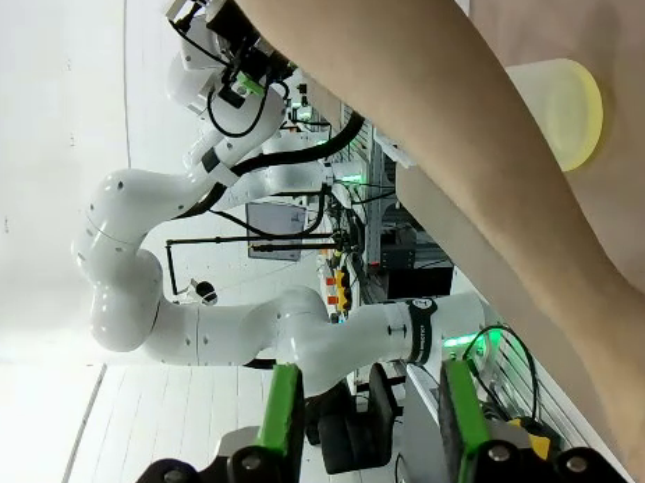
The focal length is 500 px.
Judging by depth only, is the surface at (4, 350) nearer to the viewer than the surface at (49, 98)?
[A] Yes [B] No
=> [A] Yes
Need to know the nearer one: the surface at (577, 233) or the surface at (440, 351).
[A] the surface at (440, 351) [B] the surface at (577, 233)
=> [B] the surface at (577, 233)
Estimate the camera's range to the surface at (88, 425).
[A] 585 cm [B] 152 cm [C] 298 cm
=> [C] 298 cm
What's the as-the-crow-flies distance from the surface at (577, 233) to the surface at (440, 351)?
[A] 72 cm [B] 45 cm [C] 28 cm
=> [A] 72 cm
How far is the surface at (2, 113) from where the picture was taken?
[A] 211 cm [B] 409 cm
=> [B] 409 cm
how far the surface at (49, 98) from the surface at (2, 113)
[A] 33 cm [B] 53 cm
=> [B] 53 cm
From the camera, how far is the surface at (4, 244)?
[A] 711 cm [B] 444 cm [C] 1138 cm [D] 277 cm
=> [B] 444 cm
